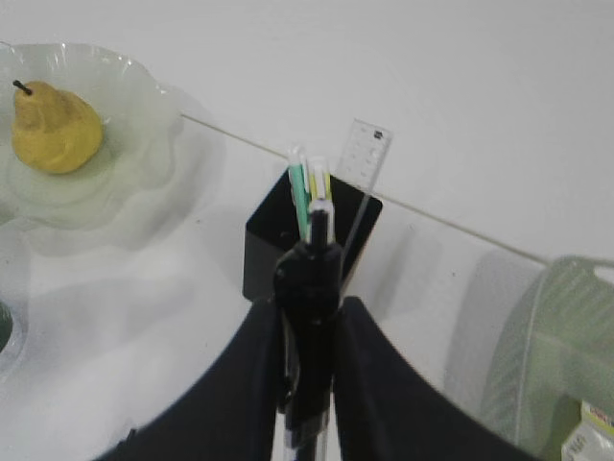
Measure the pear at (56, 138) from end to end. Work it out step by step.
Physical size: about 7.1 cm
Edge pixels: (55, 173), (58, 90)
Size in pixels = sqrt((58 - 55)^2 + (173 - 90)^2) = 83 px
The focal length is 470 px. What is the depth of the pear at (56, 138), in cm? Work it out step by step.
Depth = focal length * physical size / size in pixels = 470 * 7.1 / 83 = 40.2 cm
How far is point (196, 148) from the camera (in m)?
0.482
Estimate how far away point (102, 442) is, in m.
0.320
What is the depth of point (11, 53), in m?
0.448
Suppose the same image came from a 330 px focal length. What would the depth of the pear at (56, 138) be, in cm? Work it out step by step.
Depth = focal length * physical size / size in pixels = 330 * 7.1 / 83 = 28.2 cm
